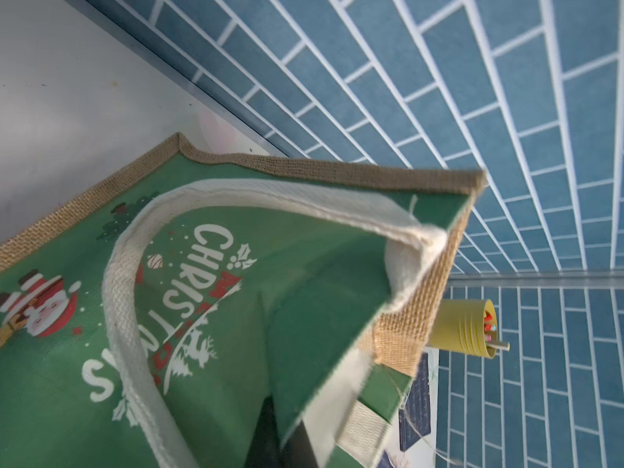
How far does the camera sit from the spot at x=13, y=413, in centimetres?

Around 12.2 centimetres.

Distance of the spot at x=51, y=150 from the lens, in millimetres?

Around 208 millimetres.

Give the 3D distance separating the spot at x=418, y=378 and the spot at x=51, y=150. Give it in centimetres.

Around 81.7 centimetres.

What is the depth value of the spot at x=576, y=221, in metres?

Around 0.518 metres.

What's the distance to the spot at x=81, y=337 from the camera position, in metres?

Around 0.138 metres.

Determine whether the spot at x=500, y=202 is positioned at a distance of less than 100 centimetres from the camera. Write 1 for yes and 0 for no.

1

